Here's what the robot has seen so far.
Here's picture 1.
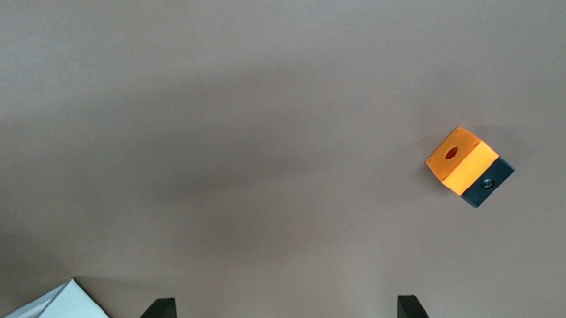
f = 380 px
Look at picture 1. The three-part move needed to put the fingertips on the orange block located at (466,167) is 20.8 cm right, 2.2 cm up and 30.8 cm forward.
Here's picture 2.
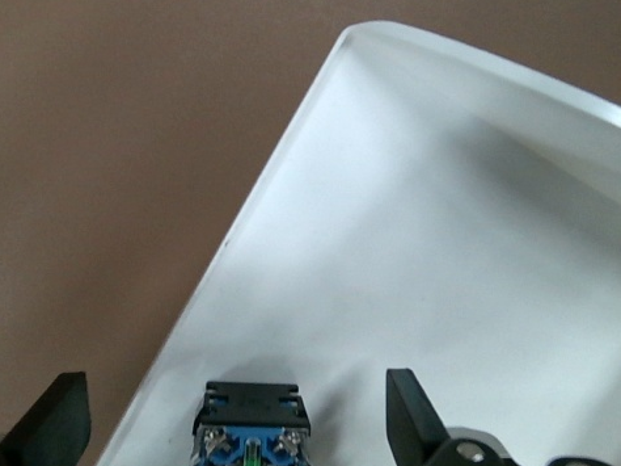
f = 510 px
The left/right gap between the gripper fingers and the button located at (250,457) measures 0.5 cm right.
